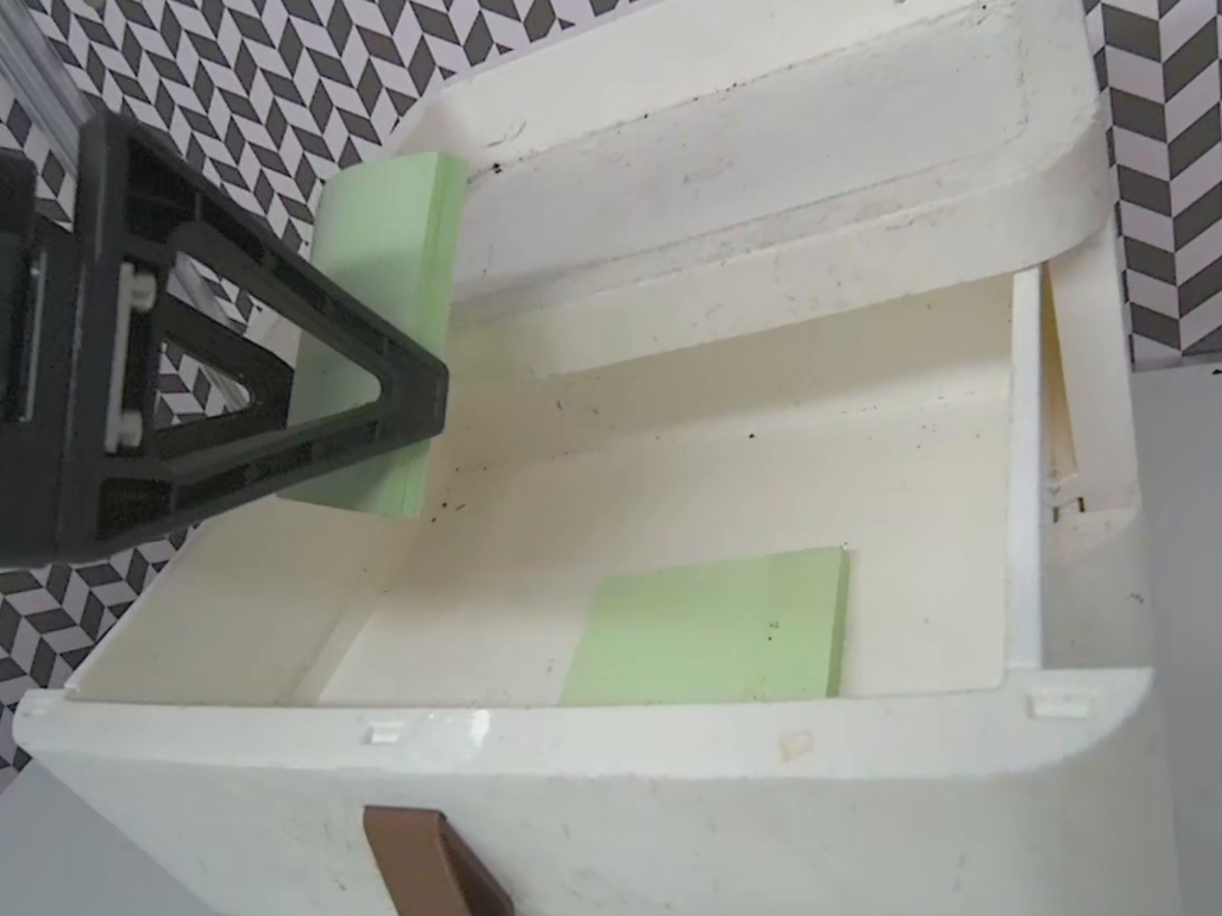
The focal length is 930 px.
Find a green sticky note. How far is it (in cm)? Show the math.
Position in the image: (726, 630)
Edge pixels: (586, 629), (842, 622)
Size in pixels = sqrt((842 - 586)^2 + (629 - 622)^2) = 256 px
Actual size ≈ 7.5 cm
Distance = focal length * actual size / size in pixels = 930 * 7.5 / 256 = 27.2 cm
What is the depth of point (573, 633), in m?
0.287
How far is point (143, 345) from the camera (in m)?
0.184
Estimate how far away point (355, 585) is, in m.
0.345
